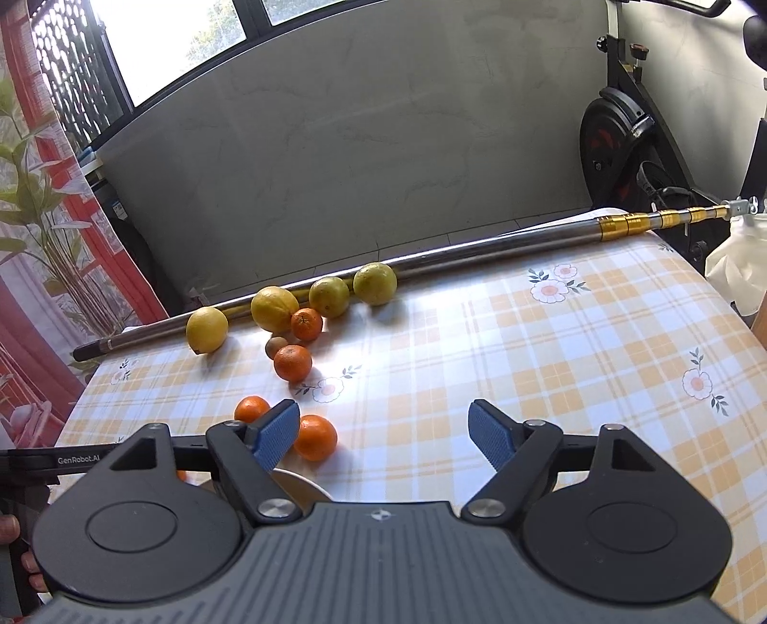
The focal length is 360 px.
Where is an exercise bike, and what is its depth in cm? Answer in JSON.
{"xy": [632, 161], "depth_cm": 75.1}
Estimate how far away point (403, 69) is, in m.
1.030
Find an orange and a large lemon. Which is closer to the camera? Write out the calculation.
Orange: at (315, 443), depth ≈ 25.6 cm
Large lemon: at (273, 306), depth ≈ 38.7 cm
Depths: 25.6 < 38.7
Answer: orange
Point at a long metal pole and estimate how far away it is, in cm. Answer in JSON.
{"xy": [616, 226], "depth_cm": 35.1}
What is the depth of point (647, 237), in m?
0.343
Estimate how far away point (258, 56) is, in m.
0.991
